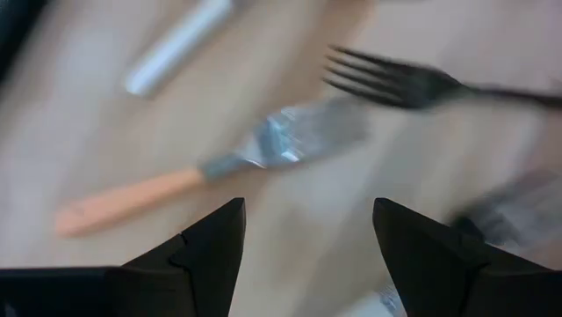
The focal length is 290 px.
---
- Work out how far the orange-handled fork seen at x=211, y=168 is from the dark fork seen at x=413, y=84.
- approx. 0.112 metres
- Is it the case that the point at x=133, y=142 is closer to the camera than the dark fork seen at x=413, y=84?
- no
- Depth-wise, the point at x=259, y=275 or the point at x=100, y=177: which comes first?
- the point at x=259, y=275
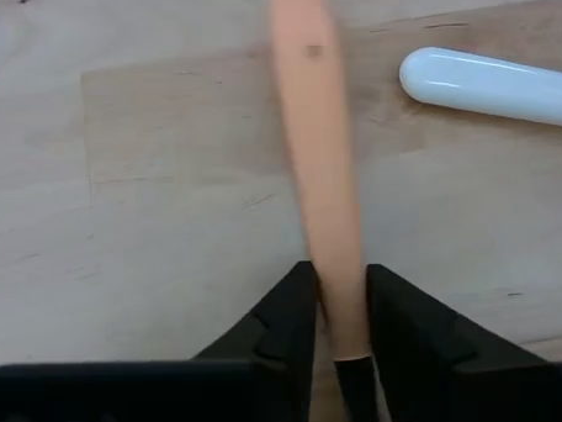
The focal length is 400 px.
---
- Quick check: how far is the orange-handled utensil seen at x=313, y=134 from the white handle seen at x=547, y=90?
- approx. 0.062 metres
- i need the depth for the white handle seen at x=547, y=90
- approx. 0.099 metres
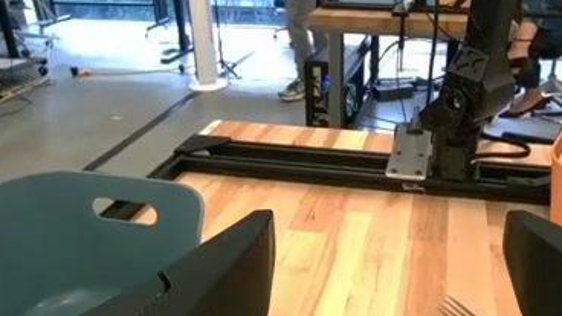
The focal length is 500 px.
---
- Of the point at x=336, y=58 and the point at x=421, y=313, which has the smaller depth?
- the point at x=421, y=313
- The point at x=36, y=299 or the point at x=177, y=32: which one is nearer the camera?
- the point at x=36, y=299
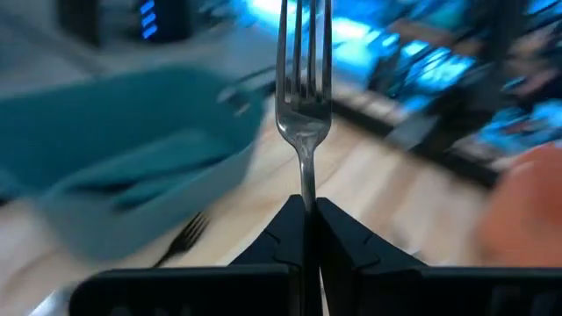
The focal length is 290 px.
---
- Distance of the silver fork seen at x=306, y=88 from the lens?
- approx. 0.111 metres
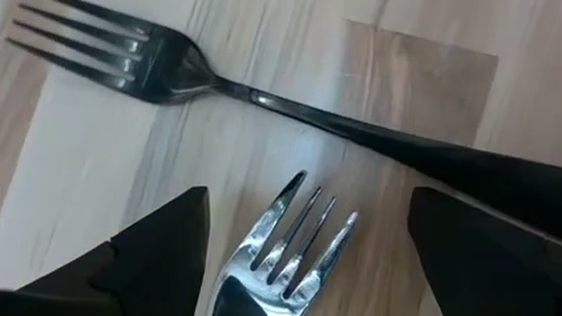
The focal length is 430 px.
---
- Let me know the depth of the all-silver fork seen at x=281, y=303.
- approx. 0.105 metres
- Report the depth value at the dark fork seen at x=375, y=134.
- approx. 0.105 metres
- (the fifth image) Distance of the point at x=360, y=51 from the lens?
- approx. 0.109 metres
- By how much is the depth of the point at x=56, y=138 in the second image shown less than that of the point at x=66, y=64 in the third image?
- 3.867 metres
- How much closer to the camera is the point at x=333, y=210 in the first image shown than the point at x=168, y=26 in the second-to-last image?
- 2.637 metres
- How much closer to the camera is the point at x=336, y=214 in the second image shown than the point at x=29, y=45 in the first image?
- 0.108 metres
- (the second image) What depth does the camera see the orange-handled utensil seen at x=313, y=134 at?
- approx. 0.105 metres
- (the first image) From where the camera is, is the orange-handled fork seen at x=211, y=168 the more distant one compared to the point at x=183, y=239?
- yes
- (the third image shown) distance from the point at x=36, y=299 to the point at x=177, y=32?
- approx. 3.993 metres
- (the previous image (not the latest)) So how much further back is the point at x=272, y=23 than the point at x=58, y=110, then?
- approx. 3.658 metres
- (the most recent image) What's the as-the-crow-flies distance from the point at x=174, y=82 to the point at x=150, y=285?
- approx. 0.064 metres
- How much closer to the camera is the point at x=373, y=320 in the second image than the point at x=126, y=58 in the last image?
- 0.033 metres
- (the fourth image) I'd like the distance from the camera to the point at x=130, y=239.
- approx. 0.269 metres
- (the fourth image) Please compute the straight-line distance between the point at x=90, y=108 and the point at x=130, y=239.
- approx. 0.176 metres
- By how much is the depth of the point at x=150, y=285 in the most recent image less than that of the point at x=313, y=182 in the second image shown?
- 0.035 metres
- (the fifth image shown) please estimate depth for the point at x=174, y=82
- approx. 0.118 metres
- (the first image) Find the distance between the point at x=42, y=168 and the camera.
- approx. 0.189 metres
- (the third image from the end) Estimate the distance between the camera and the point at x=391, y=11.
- approx. 1.821 metres
